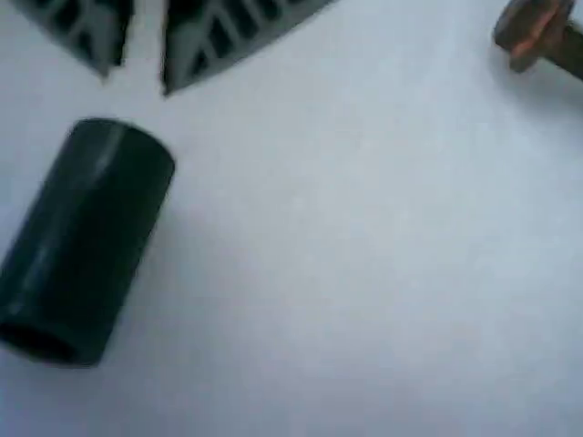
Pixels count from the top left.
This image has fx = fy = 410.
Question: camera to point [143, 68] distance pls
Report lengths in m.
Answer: 0.165 m

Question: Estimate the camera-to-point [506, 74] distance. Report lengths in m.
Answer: 0.159 m

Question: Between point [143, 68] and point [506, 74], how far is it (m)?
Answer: 0.141 m

